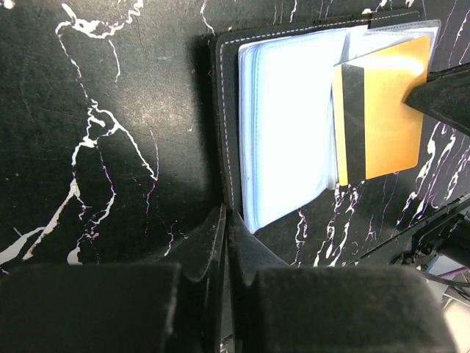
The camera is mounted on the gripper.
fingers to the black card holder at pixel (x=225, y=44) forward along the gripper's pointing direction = 26 mm
